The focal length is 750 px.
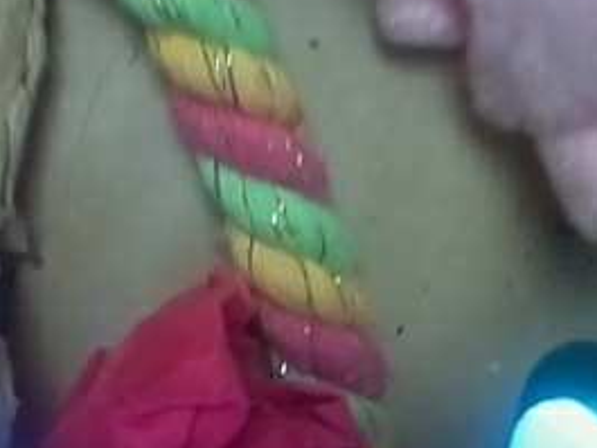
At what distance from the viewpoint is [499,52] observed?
103 millimetres

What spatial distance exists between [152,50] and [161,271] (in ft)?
0.112

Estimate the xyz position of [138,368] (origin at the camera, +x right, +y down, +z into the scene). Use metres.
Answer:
(-0.017, 0.015, 0.079)

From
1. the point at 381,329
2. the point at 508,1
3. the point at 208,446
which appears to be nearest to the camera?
the point at 208,446

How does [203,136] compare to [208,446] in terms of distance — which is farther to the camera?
[203,136]

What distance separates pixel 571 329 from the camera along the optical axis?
13.2 cm

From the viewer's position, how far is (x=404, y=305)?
0.412 ft

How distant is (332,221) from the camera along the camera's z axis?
10.4 cm

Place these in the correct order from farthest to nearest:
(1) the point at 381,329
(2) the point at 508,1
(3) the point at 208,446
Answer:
(1) the point at 381,329
(2) the point at 508,1
(3) the point at 208,446

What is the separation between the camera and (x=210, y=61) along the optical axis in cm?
9.7

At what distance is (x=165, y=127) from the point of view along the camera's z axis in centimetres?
11.3

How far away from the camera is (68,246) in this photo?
0.111 m

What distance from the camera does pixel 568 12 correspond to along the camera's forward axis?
9.5 centimetres

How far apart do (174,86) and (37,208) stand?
0.029 meters

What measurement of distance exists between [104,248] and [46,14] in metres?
0.037

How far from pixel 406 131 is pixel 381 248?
20 mm

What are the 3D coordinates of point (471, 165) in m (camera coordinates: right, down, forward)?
(0.029, -0.010, 0.126)

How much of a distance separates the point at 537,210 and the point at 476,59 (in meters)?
0.034

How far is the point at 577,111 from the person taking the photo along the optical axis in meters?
0.101

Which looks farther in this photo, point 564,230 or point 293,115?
point 564,230

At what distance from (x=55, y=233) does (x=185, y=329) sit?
1.54 inches

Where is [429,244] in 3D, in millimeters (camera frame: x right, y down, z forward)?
(21, 3, 126)
